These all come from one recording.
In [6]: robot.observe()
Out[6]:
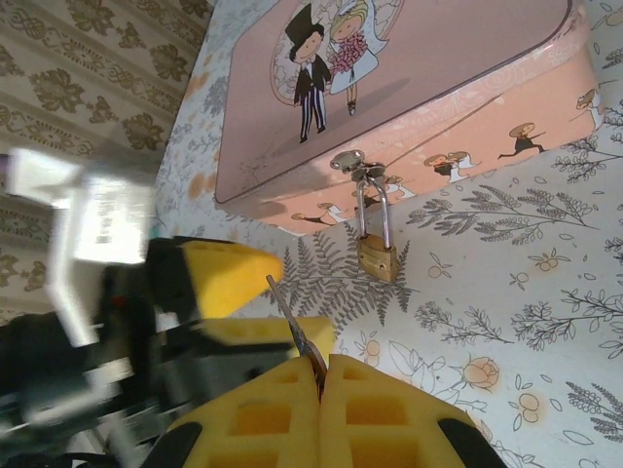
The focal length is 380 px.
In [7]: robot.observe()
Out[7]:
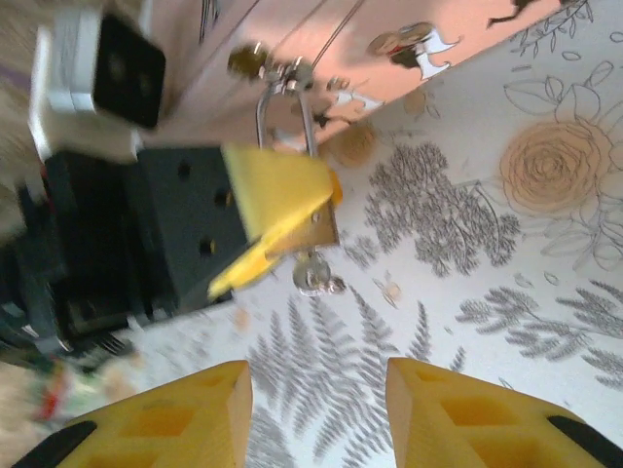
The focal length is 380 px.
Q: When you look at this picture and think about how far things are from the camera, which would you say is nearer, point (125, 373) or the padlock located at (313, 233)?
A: the padlock located at (313, 233)
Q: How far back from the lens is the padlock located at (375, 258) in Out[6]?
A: around 10.1 inches
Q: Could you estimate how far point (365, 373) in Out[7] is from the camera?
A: around 7.9 inches
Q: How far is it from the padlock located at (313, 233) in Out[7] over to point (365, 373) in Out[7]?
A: around 3.9 inches
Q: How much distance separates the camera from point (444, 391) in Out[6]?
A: around 8.7 inches
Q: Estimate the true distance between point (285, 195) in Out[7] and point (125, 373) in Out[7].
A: around 13.6 inches
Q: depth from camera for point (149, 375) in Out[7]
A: around 13.8 inches
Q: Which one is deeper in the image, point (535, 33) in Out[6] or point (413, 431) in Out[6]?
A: point (535, 33) in Out[6]
